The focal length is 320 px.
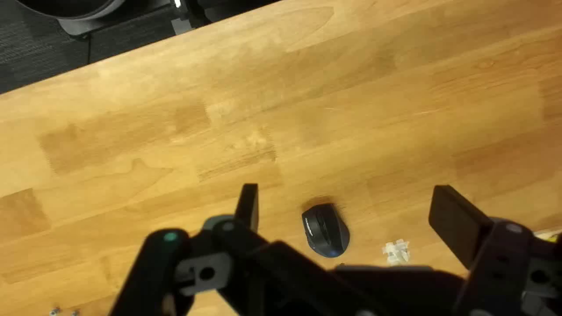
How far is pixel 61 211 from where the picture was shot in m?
0.549

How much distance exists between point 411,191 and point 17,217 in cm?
67.0

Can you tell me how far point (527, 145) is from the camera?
52.4 cm

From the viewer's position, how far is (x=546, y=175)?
21.16 inches

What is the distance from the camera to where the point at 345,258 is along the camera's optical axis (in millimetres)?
576

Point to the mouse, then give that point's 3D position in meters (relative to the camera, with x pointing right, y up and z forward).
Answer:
[326,230], at (0.072, -0.116, 0.525)

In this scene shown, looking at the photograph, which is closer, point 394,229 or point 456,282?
point 456,282

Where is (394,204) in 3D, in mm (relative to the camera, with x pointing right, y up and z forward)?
(192, -77, 549)

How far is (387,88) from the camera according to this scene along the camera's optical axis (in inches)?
19.58

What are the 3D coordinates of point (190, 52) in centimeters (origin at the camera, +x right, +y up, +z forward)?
(-13.6, 16.0, 48.1)

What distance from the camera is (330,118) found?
0.509 m

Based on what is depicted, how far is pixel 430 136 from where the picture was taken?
0.518 meters

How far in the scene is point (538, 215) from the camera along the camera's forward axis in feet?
1.827

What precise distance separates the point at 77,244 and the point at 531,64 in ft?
2.617

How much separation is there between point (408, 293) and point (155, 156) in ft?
1.642

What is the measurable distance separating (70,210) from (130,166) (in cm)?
13.4

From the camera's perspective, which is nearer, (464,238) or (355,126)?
(464,238)

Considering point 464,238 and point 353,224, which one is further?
point 353,224
